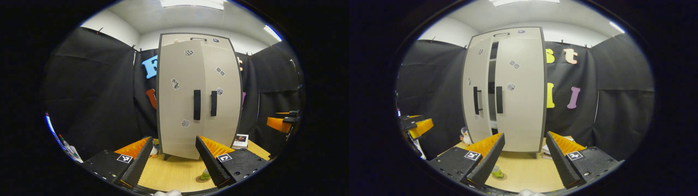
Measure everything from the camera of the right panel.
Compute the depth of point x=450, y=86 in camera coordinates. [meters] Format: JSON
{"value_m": 0.910}

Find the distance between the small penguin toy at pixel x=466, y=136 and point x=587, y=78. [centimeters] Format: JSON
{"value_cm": 152.8}

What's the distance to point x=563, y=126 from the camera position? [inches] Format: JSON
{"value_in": 40.0}

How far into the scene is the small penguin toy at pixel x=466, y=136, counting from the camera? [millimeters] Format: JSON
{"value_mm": 605}

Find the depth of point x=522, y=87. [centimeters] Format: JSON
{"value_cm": 42.4}

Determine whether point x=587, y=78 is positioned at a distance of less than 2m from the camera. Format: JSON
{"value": true}

